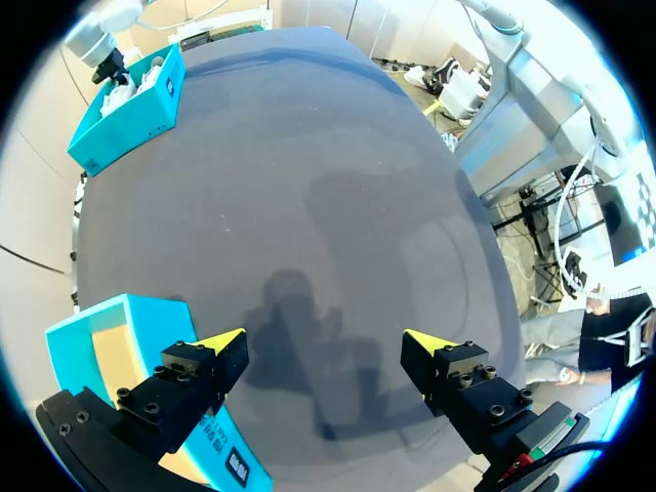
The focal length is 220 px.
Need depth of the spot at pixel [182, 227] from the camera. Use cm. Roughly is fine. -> 31 cm
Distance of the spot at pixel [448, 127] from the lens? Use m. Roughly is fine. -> 1.63 m
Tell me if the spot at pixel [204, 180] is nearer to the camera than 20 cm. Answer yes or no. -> No
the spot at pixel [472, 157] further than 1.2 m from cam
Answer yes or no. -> No
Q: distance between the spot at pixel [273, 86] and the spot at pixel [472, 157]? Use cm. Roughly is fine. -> 72 cm
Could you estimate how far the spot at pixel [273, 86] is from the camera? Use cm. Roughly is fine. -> 43 cm
